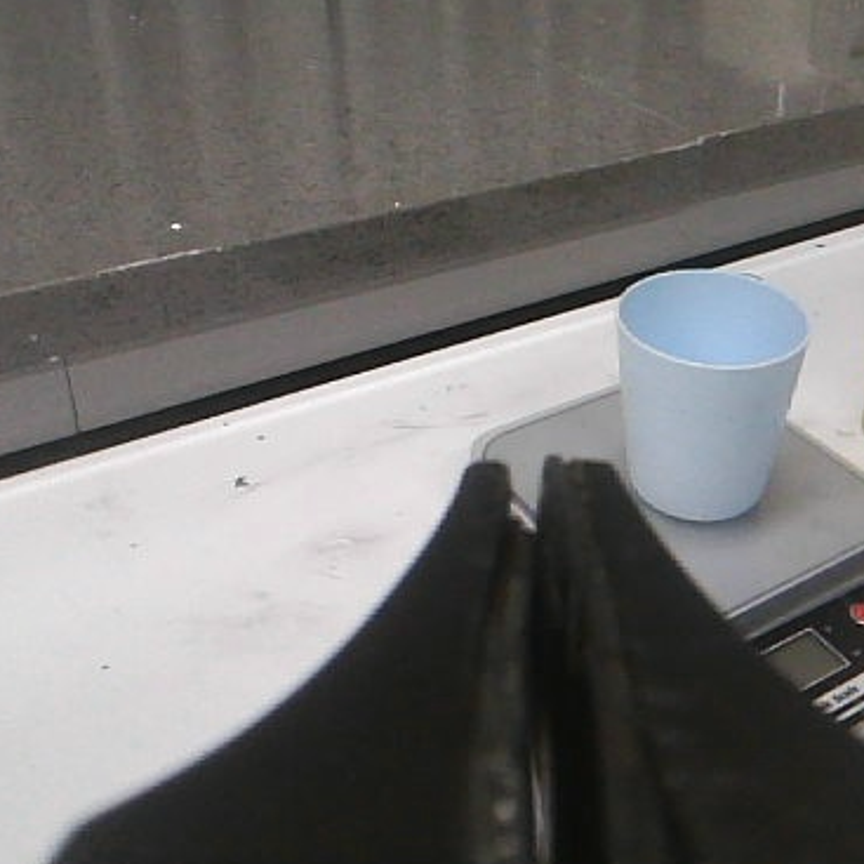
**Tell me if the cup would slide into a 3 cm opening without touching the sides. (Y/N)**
N

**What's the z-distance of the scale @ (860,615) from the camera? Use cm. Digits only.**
45.0

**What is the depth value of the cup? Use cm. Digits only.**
48.5

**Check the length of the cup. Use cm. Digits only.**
10.1

